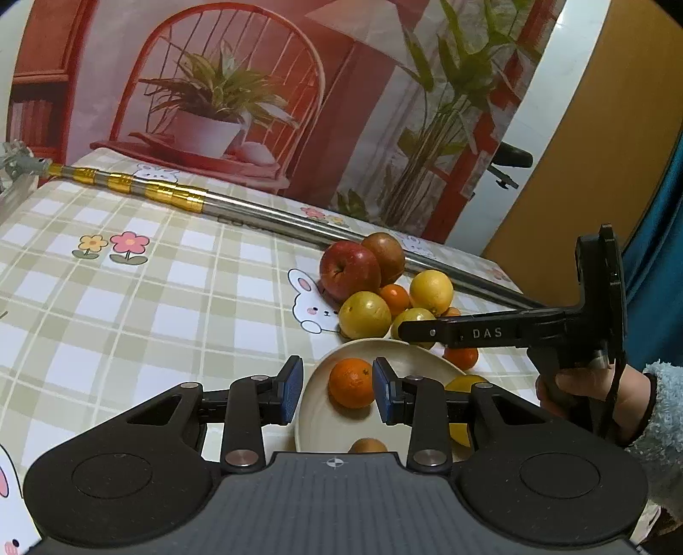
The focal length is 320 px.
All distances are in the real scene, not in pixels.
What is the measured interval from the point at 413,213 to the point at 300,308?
61.7 centimetres

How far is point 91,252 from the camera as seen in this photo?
23.1 cm

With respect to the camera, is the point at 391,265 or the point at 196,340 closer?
the point at 196,340

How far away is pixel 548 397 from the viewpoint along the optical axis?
0.681 ft

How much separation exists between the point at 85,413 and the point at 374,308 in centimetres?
23.9

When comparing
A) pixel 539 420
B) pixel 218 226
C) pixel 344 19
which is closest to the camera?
pixel 539 420

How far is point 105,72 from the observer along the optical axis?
392 mm

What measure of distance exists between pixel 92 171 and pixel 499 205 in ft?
4.21

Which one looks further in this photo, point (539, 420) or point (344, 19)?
point (344, 19)

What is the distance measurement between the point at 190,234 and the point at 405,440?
293 millimetres

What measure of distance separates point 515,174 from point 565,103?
22.46 inches

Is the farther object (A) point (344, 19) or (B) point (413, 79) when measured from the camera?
(B) point (413, 79)

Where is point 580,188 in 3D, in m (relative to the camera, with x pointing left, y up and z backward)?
(-0.597, 0.244, -0.582)

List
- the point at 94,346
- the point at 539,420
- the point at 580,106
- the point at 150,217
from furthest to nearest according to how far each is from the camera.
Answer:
the point at 580,106, the point at 150,217, the point at 94,346, the point at 539,420

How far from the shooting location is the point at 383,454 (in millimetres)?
63

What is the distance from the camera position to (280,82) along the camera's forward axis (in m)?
0.54

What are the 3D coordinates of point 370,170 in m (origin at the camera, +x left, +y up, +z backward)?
(-0.082, 0.281, -0.725)

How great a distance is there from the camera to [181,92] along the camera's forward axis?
0.49m

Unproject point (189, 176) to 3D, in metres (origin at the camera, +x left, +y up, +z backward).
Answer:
(0.227, 0.173, -0.438)

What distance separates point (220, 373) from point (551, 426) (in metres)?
0.20

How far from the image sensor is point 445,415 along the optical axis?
78 mm

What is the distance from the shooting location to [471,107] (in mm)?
666

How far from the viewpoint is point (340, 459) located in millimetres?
61
